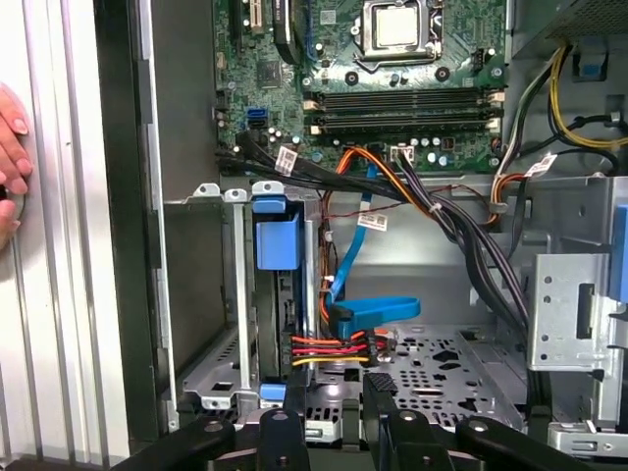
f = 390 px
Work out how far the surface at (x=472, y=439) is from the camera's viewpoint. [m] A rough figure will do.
0.10

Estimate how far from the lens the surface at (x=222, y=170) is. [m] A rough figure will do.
0.35

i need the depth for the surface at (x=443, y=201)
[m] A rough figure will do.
0.29

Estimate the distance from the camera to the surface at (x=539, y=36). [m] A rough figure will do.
0.28

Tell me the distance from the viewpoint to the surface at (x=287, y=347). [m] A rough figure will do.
0.21

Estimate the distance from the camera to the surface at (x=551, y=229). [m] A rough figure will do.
0.24

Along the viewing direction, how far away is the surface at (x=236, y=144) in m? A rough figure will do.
0.35

